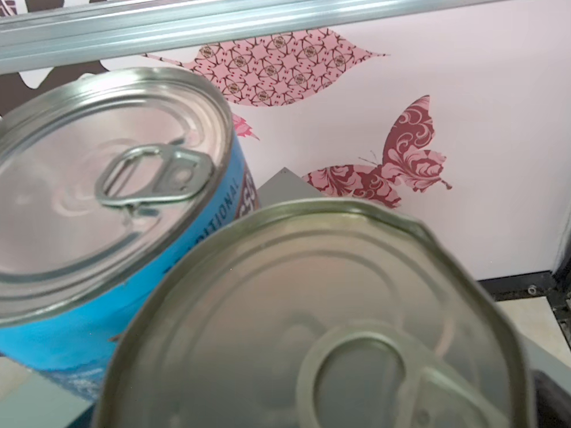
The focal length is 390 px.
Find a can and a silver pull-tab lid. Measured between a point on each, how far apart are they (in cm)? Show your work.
Can: at (48, 228), depth ≈ 9.4 cm
Silver pull-tab lid: at (182, 178), depth ≈ 10.0 cm
Difference across the image ≈ 3.3 cm
Depth difference = 10.0 − 9.4 = 0.6 cm
Distance = √(difference across the image² + depth difference²) = √(3.3² + 0.6²) = 3.4 cm
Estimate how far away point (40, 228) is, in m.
0.094
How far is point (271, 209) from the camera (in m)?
0.091
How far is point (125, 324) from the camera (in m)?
0.089
